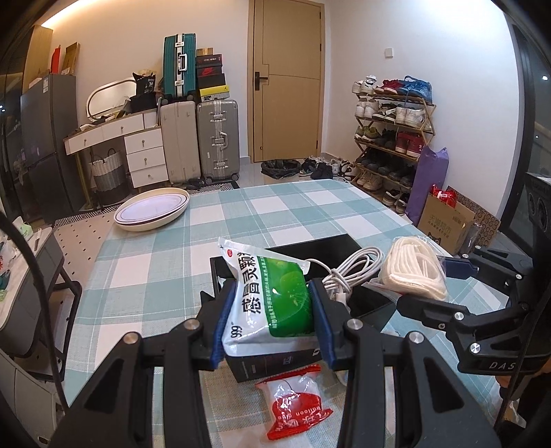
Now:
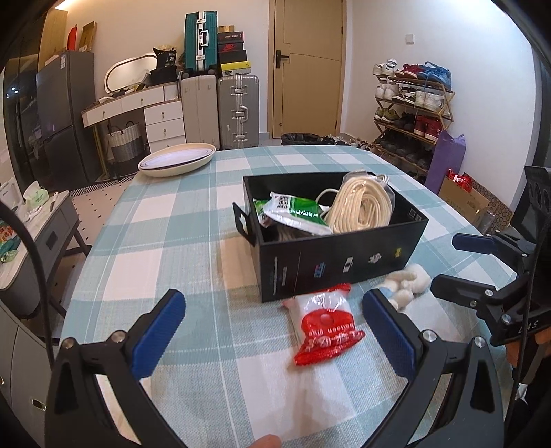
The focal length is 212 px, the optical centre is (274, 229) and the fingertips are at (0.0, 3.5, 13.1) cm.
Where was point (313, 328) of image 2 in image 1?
[283, 412]
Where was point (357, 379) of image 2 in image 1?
[325, 444]
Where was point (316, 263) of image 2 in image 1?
[283, 357]
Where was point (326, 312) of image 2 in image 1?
[295, 395]
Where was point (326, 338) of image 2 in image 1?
[294, 421]
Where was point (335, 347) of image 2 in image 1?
[303, 426]
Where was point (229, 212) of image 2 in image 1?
[203, 279]
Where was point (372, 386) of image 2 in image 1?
out of view
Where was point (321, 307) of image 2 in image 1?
[290, 392]
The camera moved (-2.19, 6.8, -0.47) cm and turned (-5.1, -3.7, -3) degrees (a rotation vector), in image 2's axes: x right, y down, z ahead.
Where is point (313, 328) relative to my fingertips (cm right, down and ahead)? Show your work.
Match in image 1: (283, 412)
Lens distortion: too large to triangulate
Estimated depth: about 14.6 cm
Right of the camera: about 3.0 cm
Down from the camera: about 7.5 cm
Offset = (right, down, depth) - fingertips = (3.0, 7.5, 14.6) - (0.0, 3.5, 13.1) = (3.0, 4.0, 1.5) cm
Would the fingertips close on that exact spot? no
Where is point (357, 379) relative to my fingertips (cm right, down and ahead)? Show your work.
Match in image 1: (325, 444)
Lens distortion: too large to triangulate
Estimated depth: about 12.9 cm
Right of the camera: about 6.6 cm
Down from the camera: about 12.0 cm
Offset = (right, down, depth) - fingertips = (6.6, 12.0, 12.9) - (0.0, 3.5, 13.1) = (6.6, 8.5, -0.2) cm
Would the fingertips close on that exact spot? no
